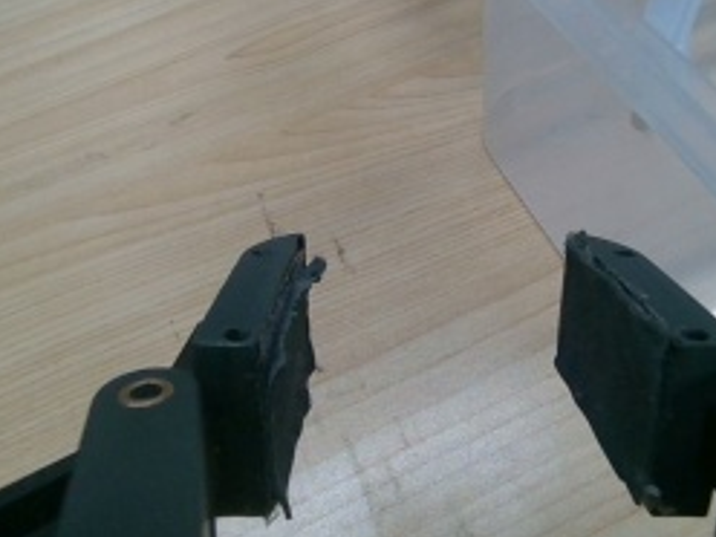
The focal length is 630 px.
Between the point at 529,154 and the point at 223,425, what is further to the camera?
the point at 529,154

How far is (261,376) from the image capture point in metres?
0.075

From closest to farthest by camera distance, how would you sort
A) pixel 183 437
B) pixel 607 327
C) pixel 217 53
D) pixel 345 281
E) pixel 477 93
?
1. pixel 183 437
2. pixel 607 327
3. pixel 345 281
4. pixel 477 93
5. pixel 217 53

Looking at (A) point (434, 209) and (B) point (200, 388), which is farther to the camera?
(A) point (434, 209)

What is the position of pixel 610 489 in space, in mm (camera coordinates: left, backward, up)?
(-70, -175, -62)

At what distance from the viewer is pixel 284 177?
0.797 feet

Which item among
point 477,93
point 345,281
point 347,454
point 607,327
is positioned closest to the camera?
point 607,327

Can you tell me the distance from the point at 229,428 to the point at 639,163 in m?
0.117

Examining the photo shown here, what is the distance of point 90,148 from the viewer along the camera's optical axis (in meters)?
0.265

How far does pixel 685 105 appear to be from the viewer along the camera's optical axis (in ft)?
0.374

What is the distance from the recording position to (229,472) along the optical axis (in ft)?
0.257

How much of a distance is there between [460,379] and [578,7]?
0.113 meters

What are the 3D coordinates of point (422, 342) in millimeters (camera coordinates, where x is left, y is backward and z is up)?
(-21, -204, -24)

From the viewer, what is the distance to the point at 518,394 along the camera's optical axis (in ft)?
0.627

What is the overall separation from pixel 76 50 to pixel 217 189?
11.9 centimetres

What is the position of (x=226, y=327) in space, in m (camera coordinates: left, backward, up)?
(0.016, -0.077, -0.007)

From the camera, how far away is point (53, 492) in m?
0.067

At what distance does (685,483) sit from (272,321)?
0.182 feet

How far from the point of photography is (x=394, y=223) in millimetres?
226

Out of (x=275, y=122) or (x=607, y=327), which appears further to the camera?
(x=275, y=122)

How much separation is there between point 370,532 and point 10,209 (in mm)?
191

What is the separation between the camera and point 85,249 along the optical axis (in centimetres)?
24.0
